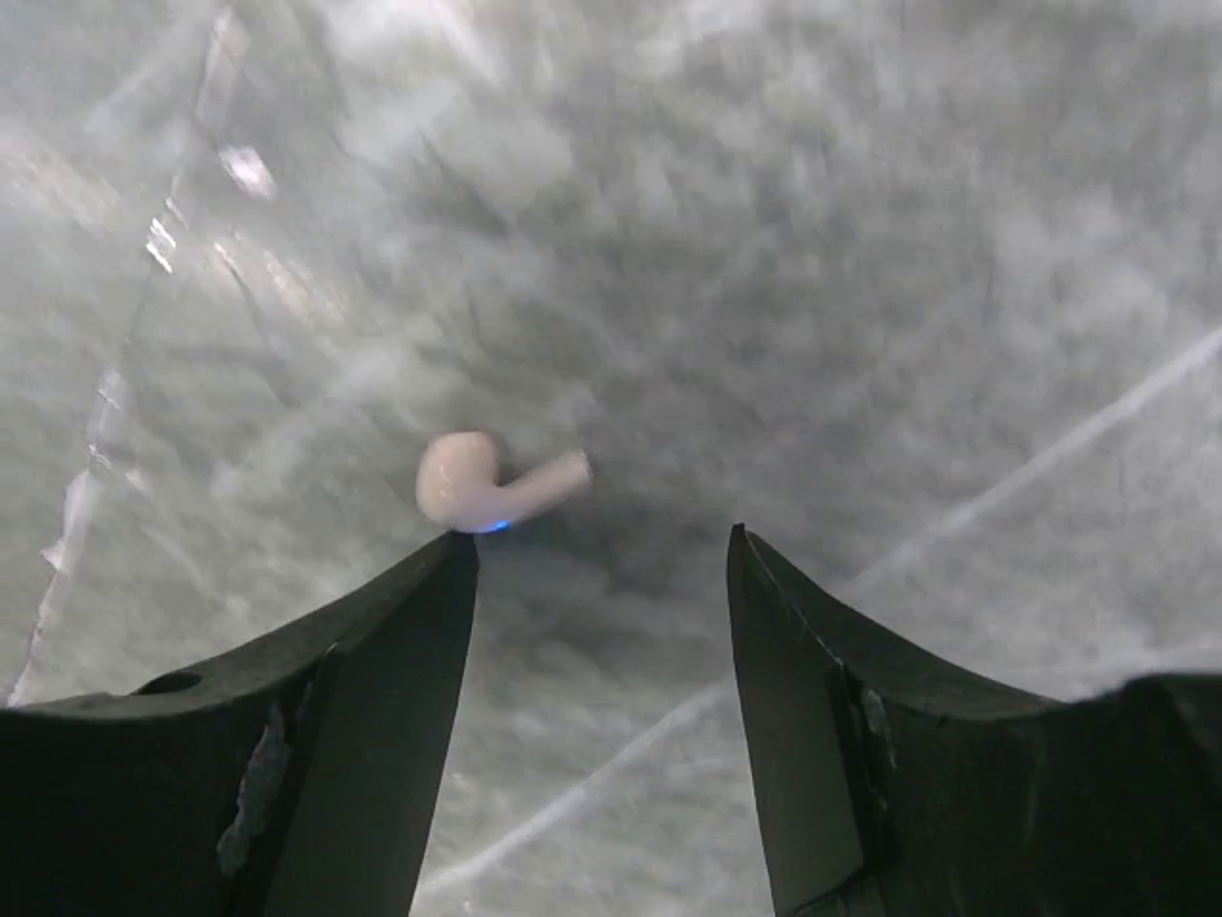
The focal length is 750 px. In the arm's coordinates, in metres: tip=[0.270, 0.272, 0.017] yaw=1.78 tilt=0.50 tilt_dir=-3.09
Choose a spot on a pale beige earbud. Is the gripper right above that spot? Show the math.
Pale beige earbud: pixel (487, 482)
Where the gripper would land: (597, 533)
Offset right in the picture ~ -0.022 m
Offset up in the picture ~ 0.014 m
Picture right, in the arm's axes = (cos(yaw), sin(yaw)) = (cos(1.78), sin(1.78)) = (-0.208, 0.978)
Picture up, in the arm's axes = (-sin(yaw), cos(yaw)) = (-0.978, -0.208)
Move = offset right * picture right + offset up * picture up = -0.022 * (-0.208, 0.978) + 0.014 * (-0.978, -0.208) = (-0.009, -0.024) m
Target = tip + move = (0.270, 0.272) + (-0.009, -0.024) = (0.261, 0.248) m
Length of the move = sqrt((-0.009)**2 + (-0.024)**2) = 0.026 m
Lined up (within 0.02 m)? 0.026 >= 0.02, so no
